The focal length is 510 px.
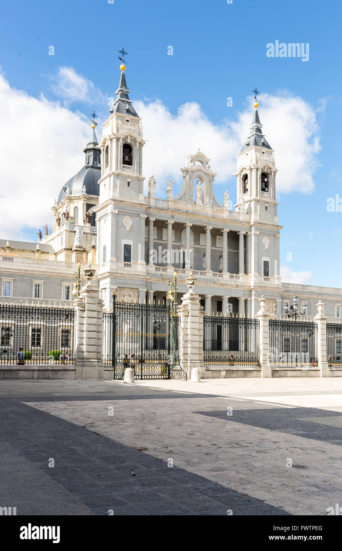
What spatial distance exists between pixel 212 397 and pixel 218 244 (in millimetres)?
50374

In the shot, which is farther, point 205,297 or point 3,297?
point 205,297

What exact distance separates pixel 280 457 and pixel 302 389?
13.3 m

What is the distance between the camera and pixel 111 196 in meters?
53.2

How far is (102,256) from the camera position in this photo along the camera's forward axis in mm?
54750

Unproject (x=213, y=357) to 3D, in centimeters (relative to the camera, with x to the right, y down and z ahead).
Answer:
(234, 458, 2831)

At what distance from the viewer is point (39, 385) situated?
1917cm

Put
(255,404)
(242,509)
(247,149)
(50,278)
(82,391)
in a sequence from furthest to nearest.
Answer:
(247,149) > (50,278) > (82,391) > (255,404) > (242,509)

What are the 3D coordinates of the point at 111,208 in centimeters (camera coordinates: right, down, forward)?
(-618, -703, 5319)

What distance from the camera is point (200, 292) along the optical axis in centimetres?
5784

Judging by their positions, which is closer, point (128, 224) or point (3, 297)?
point (3, 297)

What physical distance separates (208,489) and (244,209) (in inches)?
2370

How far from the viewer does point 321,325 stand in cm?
3108

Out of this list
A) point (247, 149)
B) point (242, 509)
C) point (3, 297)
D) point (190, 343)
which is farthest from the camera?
point (247, 149)

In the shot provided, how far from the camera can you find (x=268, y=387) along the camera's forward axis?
2072 centimetres

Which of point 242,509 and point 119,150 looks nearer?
point 242,509

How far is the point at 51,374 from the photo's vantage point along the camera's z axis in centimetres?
2256

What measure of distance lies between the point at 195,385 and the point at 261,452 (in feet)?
46.2

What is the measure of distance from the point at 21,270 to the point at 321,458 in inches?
1897

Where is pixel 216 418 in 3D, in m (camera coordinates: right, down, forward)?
(0.93, 2.92, 10.39)

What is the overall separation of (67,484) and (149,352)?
26287 mm

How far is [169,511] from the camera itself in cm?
446

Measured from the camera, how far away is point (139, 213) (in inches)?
2158
